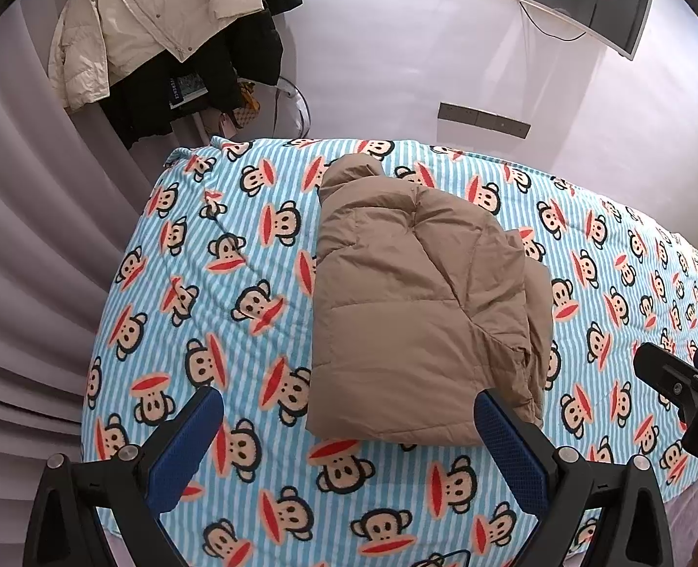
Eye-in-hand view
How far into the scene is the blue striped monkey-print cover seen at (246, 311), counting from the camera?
40.2 cm
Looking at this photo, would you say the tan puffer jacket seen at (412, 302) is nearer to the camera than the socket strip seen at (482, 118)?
yep
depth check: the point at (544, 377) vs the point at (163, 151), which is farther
the point at (163, 151)
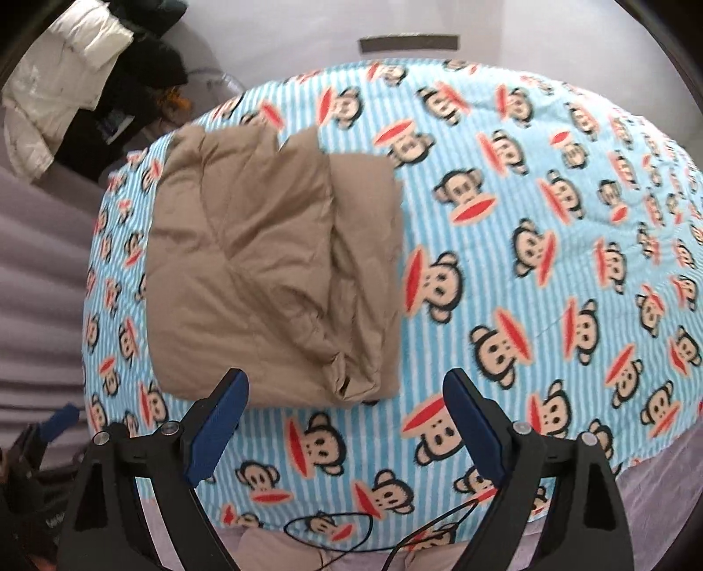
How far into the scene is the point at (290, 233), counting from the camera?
20.5 cm
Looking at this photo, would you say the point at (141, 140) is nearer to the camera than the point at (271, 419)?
nope
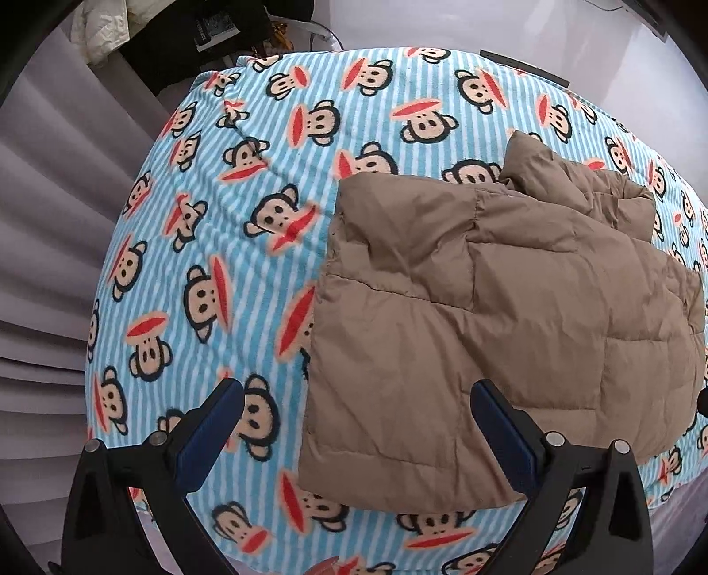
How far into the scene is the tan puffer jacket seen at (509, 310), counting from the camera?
16.3 cm
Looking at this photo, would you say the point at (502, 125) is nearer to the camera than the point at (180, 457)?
nope
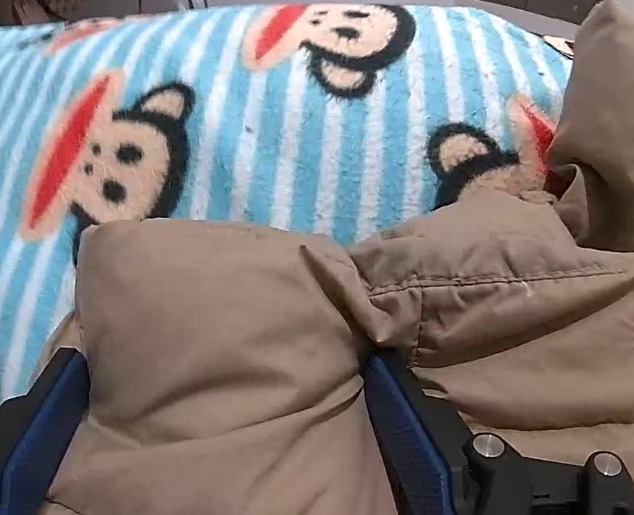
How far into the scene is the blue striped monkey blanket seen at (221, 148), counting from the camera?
15.3 cm
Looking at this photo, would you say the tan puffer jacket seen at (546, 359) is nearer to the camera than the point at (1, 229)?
yep
